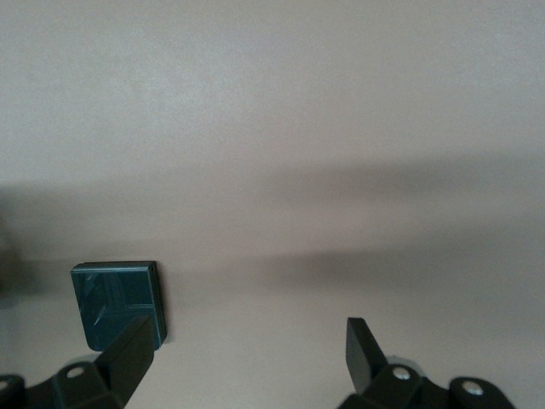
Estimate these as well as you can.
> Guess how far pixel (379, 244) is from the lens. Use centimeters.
27.7
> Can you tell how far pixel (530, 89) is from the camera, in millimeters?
241
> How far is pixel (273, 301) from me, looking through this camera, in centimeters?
29.6
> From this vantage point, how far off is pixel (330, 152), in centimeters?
26.1
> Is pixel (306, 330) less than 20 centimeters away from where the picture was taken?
No
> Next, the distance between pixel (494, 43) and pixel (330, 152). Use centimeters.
13.9
